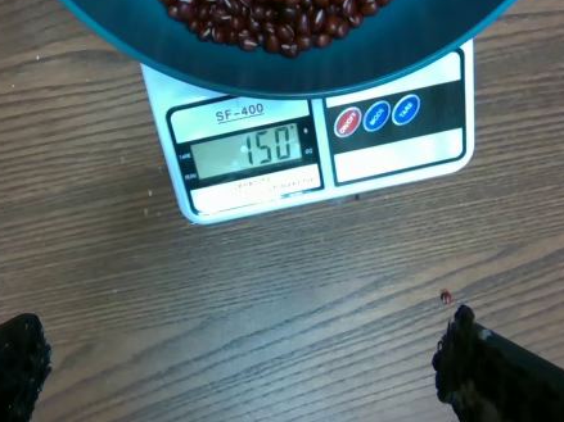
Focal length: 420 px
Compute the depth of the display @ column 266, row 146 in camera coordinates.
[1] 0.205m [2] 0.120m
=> [1] 0.205m
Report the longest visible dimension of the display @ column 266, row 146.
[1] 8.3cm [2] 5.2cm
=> [2] 5.2cm
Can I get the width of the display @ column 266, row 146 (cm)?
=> 1.8cm
